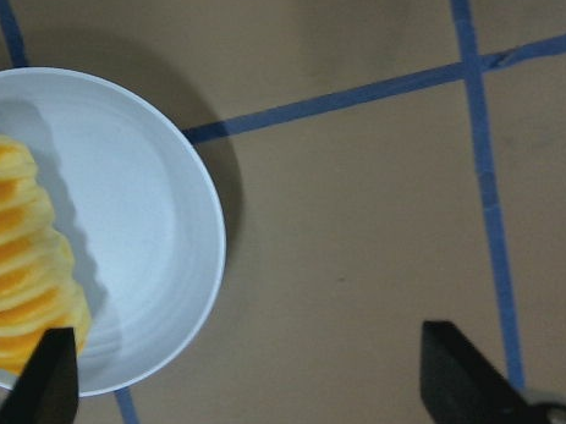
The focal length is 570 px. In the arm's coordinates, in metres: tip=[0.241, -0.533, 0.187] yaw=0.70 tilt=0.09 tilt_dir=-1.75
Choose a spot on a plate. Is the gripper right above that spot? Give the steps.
Plate: at (128, 185)
Where the gripper would land: (244, 187)
Offset right in the image ~ -0.069 m
Offset up in the image ~ 0.002 m
Image right, in the arm's axes = (cos(yaw), sin(yaw)) = (cos(0.70), sin(0.70)) = (0.765, 0.644)
Image up, in the arm's axes = (-sin(yaw), cos(yaw)) = (-0.644, 0.765)
Move = offset right * image right + offset up * image up = -0.069 * (0.765, 0.644) + 0.002 * (-0.644, 0.765) = (-0.054, -0.043) m
New position = tip + move = (0.241, -0.533) + (-0.054, -0.043) = (0.187, -0.576) m
Distance to move = sqrt((-0.054)**2 + (-0.043)**2) = 0.069 m
Lined up (within 0.02 m)? 0.069 >= 0.02, so no
